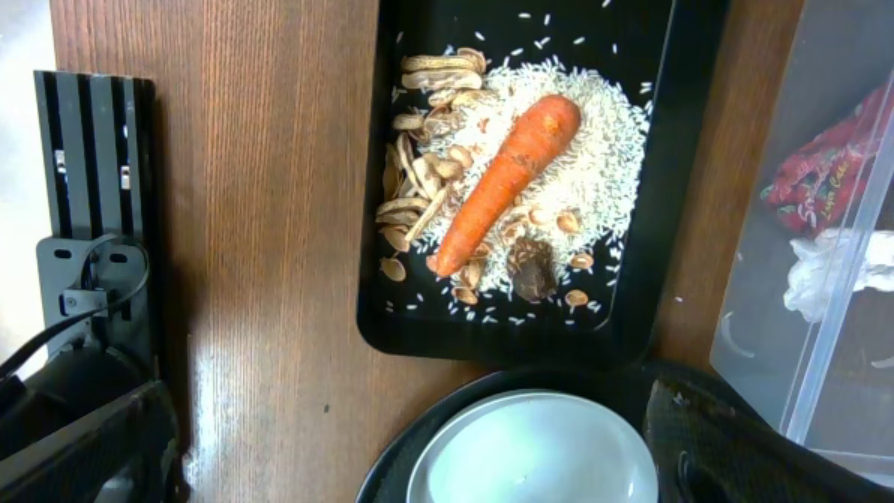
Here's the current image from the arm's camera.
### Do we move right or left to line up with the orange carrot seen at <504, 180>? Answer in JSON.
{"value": "right"}

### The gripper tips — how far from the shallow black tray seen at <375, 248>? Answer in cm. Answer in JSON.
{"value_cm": 24.0}

